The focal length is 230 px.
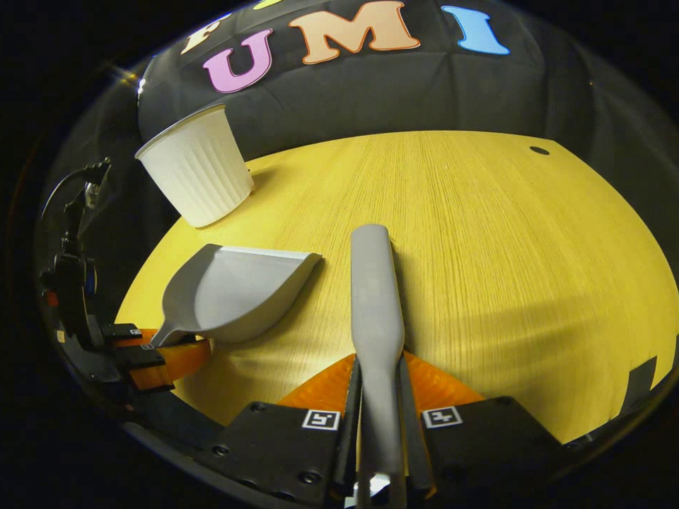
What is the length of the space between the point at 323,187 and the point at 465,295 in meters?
0.32

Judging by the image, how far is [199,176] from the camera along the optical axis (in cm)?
34.1

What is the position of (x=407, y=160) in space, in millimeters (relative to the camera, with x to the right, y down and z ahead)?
(128, -217, 403)

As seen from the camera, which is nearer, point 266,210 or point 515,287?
point 515,287

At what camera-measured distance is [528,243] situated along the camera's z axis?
7.66 inches

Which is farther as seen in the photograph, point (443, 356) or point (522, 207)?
point (522, 207)

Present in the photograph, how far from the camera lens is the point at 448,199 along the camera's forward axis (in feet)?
0.94

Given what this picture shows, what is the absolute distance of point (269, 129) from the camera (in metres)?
0.59

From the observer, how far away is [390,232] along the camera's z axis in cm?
27.0

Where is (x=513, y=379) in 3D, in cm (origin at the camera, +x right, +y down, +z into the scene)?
(13.1, 11.4, 11.2)

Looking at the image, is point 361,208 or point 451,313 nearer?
point 451,313

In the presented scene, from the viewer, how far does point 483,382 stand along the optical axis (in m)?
0.12

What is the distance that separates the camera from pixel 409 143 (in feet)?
1.54

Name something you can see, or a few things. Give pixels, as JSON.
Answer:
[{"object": "broom", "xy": [376, 312]}]

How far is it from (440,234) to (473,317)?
0.398ft

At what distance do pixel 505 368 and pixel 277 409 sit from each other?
168 millimetres

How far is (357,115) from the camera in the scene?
1.723 feet

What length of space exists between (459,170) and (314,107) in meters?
0.46
